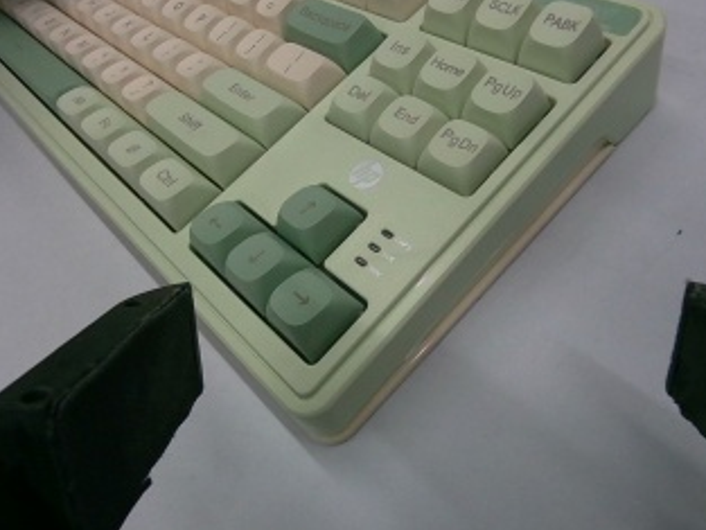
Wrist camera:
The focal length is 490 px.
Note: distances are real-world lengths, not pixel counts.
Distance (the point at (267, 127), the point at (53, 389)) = 0.11 meters
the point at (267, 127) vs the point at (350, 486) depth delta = 0.04 meters
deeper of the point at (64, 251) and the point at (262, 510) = the point at (64, 251)
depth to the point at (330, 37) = 0.16 meters
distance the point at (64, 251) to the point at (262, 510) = 0.13 meters
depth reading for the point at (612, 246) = 0.13 meters
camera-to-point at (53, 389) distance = 0.06 meters
